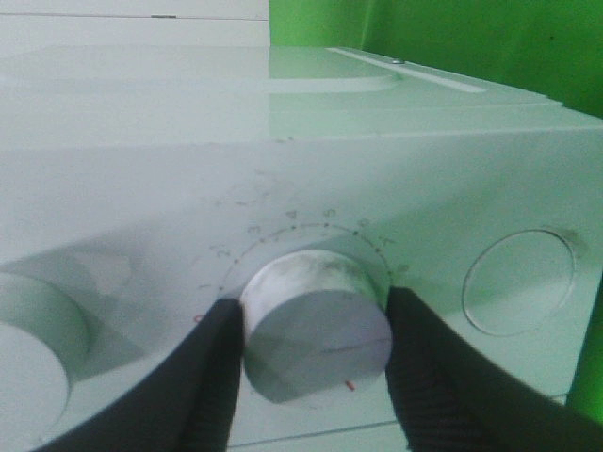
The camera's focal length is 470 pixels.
[request] If I drag the timer knob located at <315, 324> straight toward the round button located at <518, 282>, which way does it move in the image, left or right?
a: right b: left
[reply] a
[request] If an object sitting exactly at the photo's centre swapped places with the round button located at <518, 282>, which way would the round button located at <518, 282> move, right or left?
a: right b: left
[reply] b
